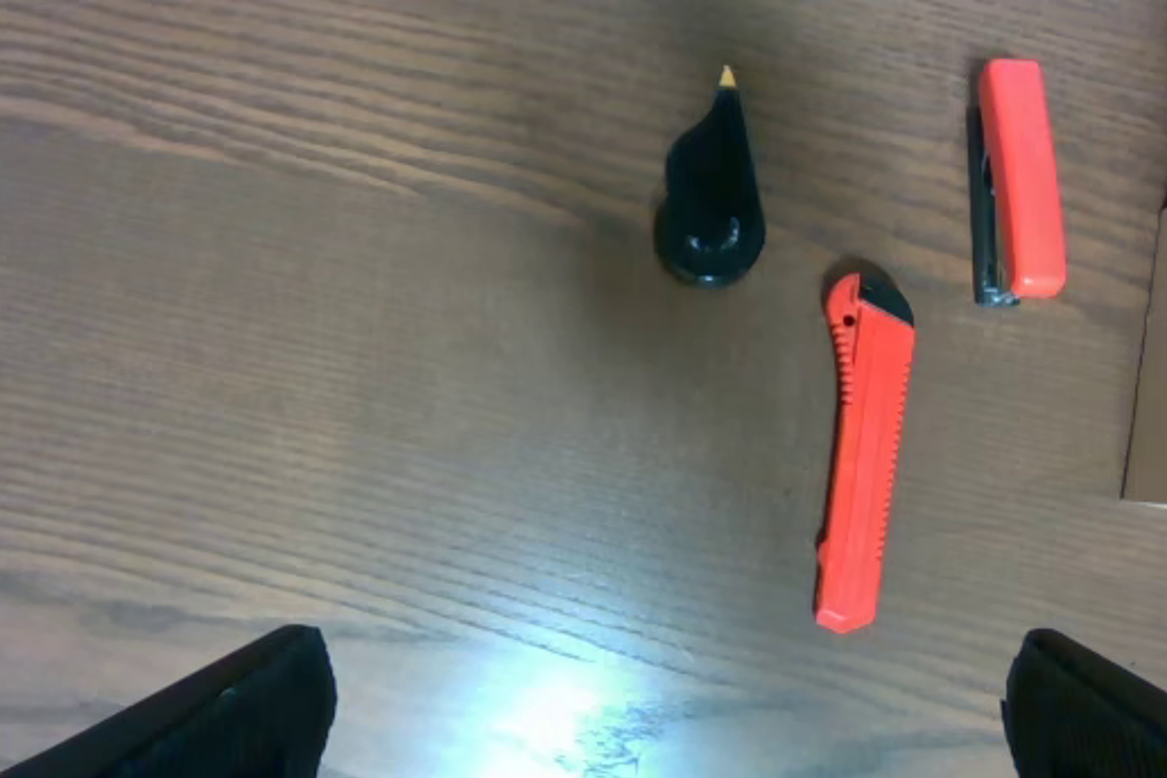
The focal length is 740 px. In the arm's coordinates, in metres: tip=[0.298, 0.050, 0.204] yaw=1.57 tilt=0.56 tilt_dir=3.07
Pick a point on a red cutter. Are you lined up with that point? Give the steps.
Red cutter: at (867, 308)
Spot straight below the gripper: (636, 542)
Offset right in the picture ≈ 0.094 m
Offset up in the picture ≈ 0.098 m
Picture right, in the arm's axes = (cos(yaw), sin(yaw)) = (cos(1.57), sin(1.57)) = (0.001, 1.000)
Picture up, in the arm's axes = (-sin(yaw), cos(yaw)) = (-1.000, 0.001)
Move = offset right * picture right + offset up * picture up = 0.094 * (0.001, 1.000) + 0.098 * (-1.000, 0.001) = (-0.098, 0.094) m
Goal = tip + move = (0.298, 0.050) + (-0.098, 0.094) = (0.200, 0.144) m
Distance to move = sqrt((-0.098)^2 + 0.094^2) = 0.136 m
Lined up (within 0.02 m)? 0.136 >= 0.02, so no
